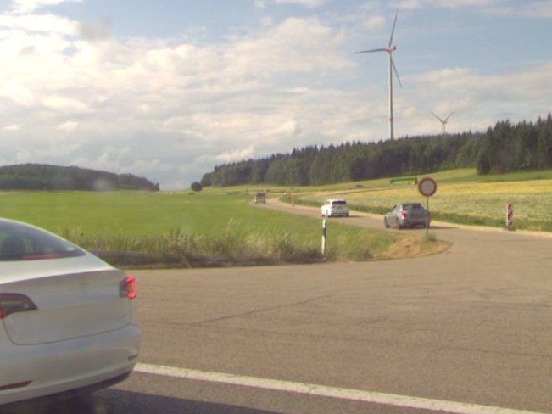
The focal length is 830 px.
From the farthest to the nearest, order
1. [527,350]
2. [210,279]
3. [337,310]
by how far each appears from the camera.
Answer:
[210,279] → [337,310] → [527,350]

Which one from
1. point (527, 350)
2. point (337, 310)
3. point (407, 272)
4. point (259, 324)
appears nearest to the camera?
point (527, 350)

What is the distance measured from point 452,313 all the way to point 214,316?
3.35 metres

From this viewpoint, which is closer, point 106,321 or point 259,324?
point 106,321

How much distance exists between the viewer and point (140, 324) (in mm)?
6080

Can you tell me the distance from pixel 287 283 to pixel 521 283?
4.47 m

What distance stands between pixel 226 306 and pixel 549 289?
5.79 meters

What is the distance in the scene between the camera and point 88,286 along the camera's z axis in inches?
217

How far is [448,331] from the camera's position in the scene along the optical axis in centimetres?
990

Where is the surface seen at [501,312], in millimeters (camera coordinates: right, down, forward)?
(3223, 1442, 11810)

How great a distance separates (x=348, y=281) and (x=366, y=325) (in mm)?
6030

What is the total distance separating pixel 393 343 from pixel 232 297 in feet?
17.2

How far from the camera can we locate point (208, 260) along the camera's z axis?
22050 mm

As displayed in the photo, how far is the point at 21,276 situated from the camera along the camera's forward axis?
528 cm

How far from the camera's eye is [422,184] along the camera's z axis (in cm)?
3310

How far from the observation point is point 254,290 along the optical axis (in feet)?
49.6

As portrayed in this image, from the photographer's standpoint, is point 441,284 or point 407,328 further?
point 441,284

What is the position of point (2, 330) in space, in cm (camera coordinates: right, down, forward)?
(-165, 72, 508)

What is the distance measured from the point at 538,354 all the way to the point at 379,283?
24.9 ft

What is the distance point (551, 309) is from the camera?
12.1 meters

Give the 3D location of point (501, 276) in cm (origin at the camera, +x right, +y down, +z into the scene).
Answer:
(471, 139, 1721)

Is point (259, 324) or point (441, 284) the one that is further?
point (441, 284)

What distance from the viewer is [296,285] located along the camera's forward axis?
15836 mm
